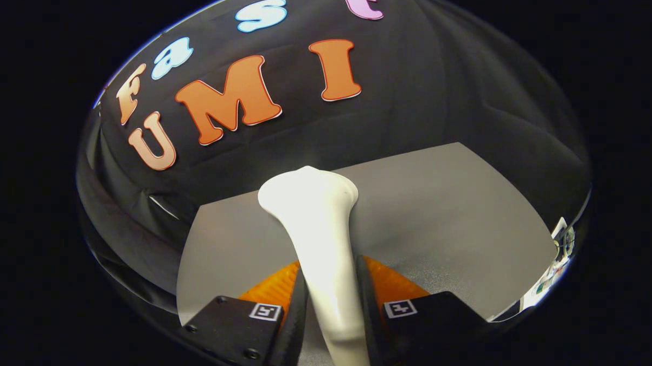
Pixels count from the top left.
distance from camera to the surface at (x=313, y=59) = 54.6 centimeters
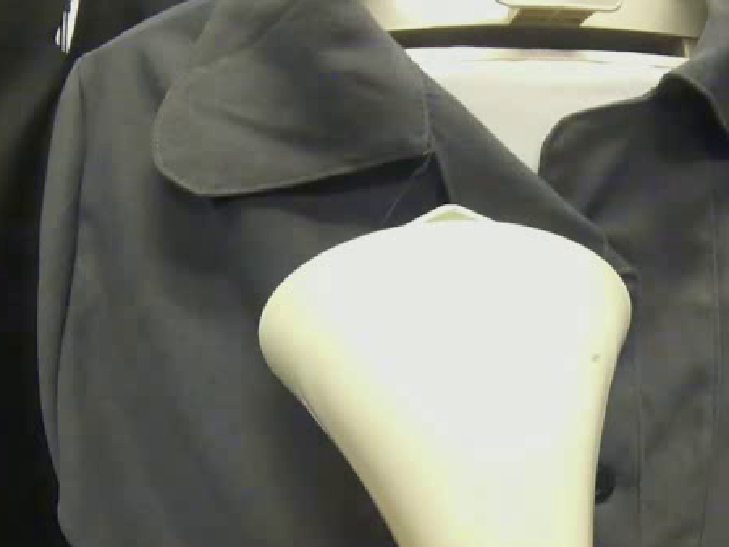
distance from camera to the surface at (x=658, y=188) = 17.1 centimeters
